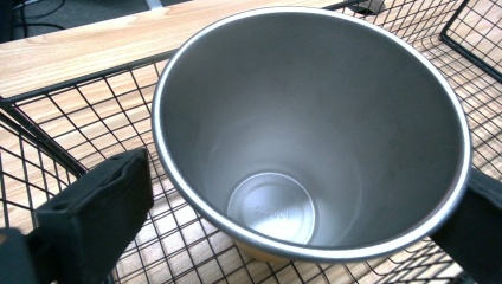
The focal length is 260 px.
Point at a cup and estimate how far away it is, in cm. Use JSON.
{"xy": [308, 129], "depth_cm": 13.3}
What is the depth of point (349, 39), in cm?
9.4
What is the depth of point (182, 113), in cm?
8.4
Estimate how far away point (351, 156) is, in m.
0.120
